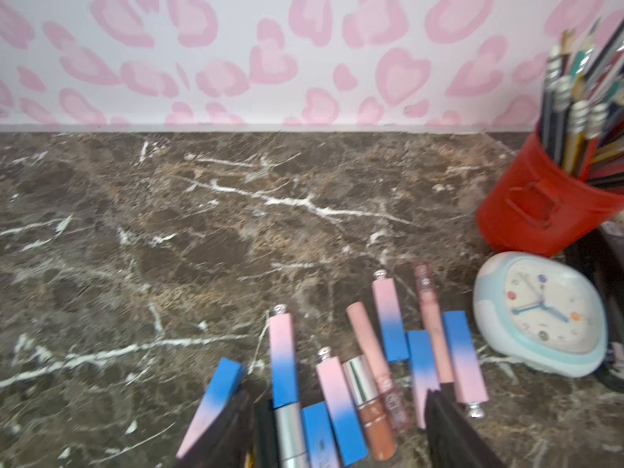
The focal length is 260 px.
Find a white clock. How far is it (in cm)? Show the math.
Pixel: (538, 303)
Endpoints: (529, 365), (553, 261)
Size in the image = √((553 − 529)² + (365 − 261)²) = 107 px
True size ≈ 9.3 cm
Distance = focal length × true size ÷ size in the image = 260 × 9.3 ÷ 107 = 22.6 cm
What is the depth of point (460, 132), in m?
0.388
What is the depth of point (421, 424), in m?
0.214
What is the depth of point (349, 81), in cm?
37.3
